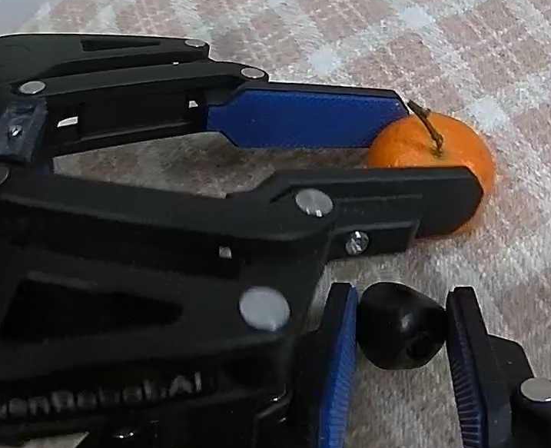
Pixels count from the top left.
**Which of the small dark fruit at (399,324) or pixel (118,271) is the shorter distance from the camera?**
pixel (118,271)

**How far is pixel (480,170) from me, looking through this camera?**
around 120 mm

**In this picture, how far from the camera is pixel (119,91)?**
around 118 mm

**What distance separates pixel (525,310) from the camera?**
around 128 mm

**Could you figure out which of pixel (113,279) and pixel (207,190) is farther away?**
pixel (207,190)

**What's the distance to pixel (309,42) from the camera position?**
around 175 mm

